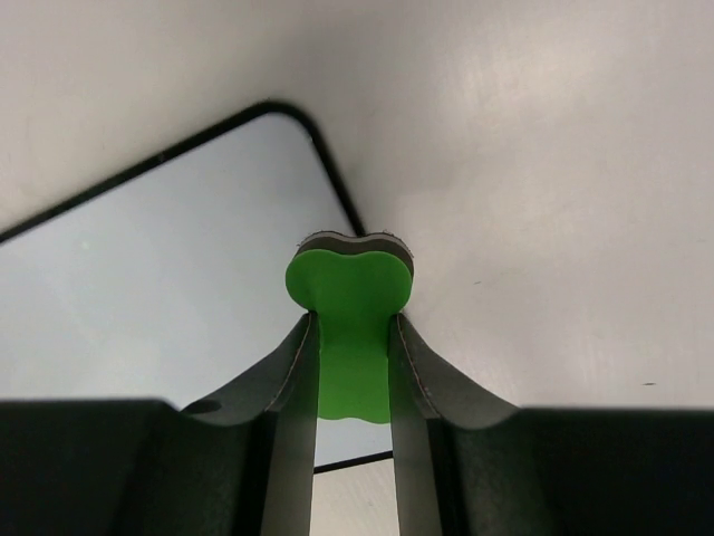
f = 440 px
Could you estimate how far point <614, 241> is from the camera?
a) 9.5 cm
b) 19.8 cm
b
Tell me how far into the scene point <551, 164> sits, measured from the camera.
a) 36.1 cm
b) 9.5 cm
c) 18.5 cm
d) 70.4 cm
c
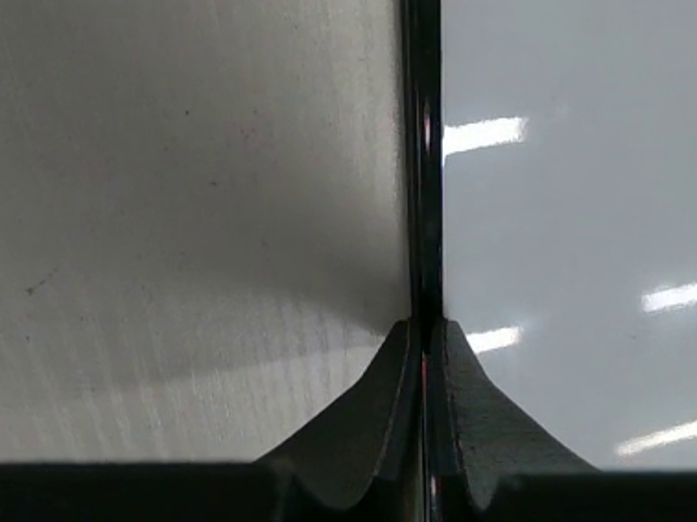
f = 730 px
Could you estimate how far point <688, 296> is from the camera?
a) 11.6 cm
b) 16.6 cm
b
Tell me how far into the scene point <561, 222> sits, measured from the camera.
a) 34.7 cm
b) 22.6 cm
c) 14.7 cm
c
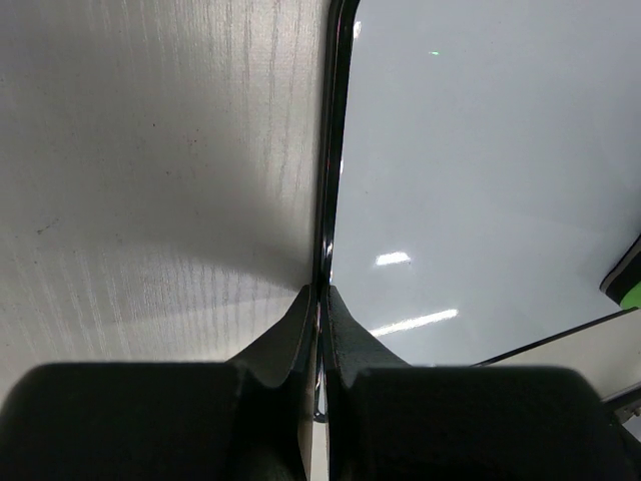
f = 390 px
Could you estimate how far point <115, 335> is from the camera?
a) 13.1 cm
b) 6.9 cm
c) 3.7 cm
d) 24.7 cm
a
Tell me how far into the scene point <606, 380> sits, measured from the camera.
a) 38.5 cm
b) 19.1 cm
a
